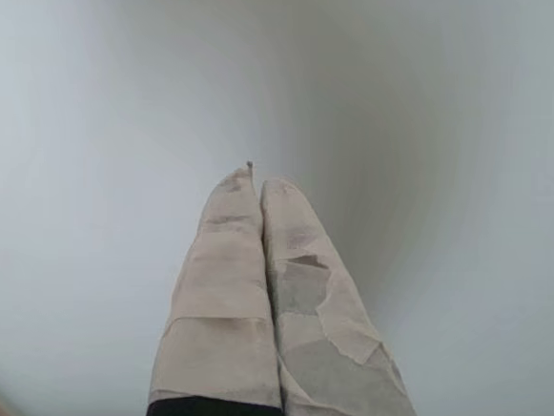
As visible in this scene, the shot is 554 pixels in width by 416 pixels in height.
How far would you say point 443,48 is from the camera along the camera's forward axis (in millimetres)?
349

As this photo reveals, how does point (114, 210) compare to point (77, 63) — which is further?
point (114, 210)

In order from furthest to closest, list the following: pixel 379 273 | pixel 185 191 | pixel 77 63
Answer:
1. pixel 379 273
2. pixel 185 191
3. pixel 77 63

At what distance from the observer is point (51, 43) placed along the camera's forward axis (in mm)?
314

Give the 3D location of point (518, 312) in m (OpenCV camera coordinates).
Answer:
(0.218, 0.096, 0.587)

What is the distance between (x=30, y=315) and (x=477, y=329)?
41.6 centimetres

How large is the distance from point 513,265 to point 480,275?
0.026 metres

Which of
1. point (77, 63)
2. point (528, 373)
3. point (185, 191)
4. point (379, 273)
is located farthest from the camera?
point (528, 373)

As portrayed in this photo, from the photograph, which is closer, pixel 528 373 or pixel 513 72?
pixel 513 72

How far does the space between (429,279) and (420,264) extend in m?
0.024

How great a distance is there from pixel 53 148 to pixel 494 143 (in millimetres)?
280

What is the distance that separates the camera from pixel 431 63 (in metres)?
0.356

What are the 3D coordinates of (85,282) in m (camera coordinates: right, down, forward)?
(-0.157, 0.062, 0.488)

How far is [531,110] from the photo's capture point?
394mm

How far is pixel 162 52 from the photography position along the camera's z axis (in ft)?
1.073

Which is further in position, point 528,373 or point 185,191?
point 528,373

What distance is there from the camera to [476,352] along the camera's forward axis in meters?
0.644

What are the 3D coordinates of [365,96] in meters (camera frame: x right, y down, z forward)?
(0.050, -0.064, 0.369)

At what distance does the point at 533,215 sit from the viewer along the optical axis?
47.7 cm

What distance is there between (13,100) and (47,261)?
162mm

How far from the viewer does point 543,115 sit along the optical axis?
400 mm

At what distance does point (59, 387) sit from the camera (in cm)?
63.6

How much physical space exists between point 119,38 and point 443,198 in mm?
253
